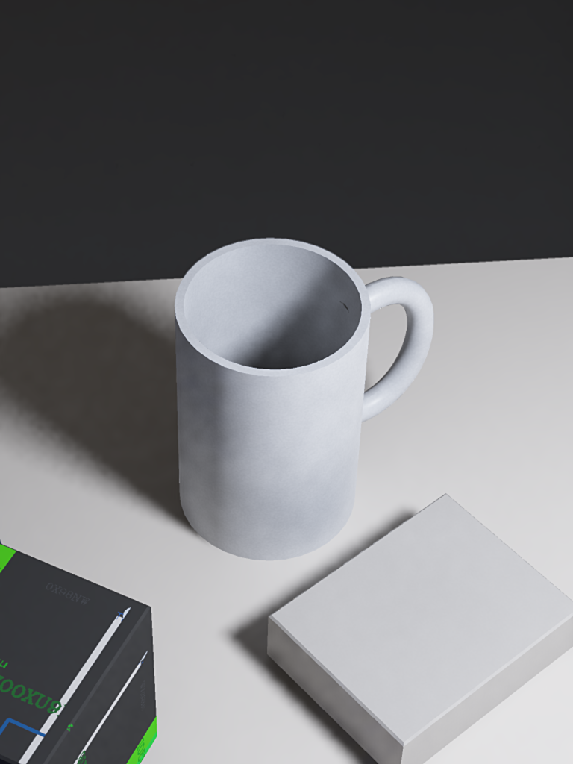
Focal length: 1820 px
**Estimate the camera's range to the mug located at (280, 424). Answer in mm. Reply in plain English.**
Close to 609 mm.

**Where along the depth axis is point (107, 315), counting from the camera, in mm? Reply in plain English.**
Around 747 mm.

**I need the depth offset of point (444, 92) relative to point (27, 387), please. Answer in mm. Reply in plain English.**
by 1172 mm

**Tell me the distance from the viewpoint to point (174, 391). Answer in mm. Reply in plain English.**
It's roughly 719 mm from the lens.

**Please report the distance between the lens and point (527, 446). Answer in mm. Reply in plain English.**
It's 704 mm away.

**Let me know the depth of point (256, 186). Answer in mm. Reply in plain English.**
Depth: 1783 mm.

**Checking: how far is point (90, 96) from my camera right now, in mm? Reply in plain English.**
Roughly 1871 mm.

